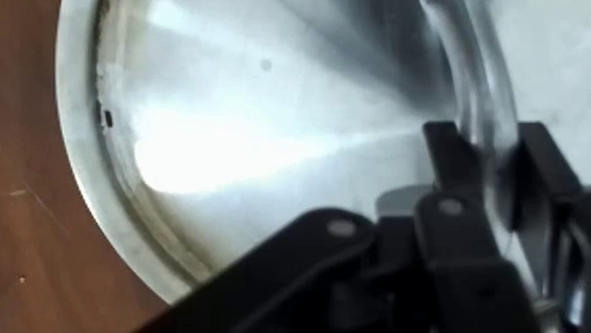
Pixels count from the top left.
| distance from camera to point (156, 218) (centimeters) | 19.8 |
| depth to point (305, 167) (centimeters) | 19.1 |
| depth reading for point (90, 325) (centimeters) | 25.5 |
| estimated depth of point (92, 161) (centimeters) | 19.2 |
